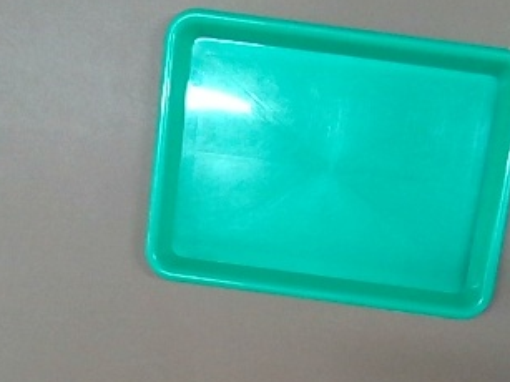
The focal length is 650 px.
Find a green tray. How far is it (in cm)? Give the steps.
Location: (338, 163)
Edges: (316, 297), (352, 30)
Size in pixels = √((352 - 316)² + (297 - 30)²) = 269 px
Actual size ≈ 25.0 cm
Distance from the camera = focal length · actual size / size in pixels = 650 · 25.0 / 269 = 60.4 cm
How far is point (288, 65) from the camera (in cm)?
61.1
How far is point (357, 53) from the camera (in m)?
0.603
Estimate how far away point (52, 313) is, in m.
0.662
